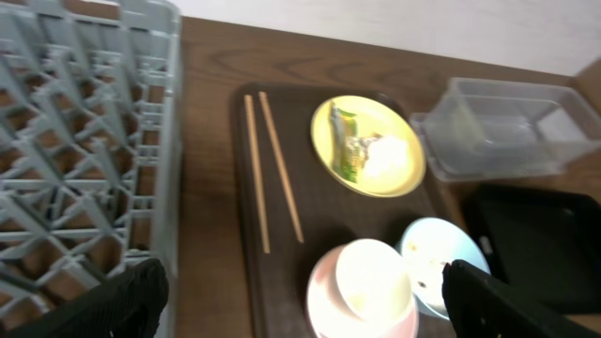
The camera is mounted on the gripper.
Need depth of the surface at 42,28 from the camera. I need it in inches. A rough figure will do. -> 15
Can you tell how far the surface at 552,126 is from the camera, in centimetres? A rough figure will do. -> 60
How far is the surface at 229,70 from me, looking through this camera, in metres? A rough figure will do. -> 0.49
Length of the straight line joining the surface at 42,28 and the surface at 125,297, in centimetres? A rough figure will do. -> 45
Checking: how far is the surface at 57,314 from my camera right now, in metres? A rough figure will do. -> 0.06
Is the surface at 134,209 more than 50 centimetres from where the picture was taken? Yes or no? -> no
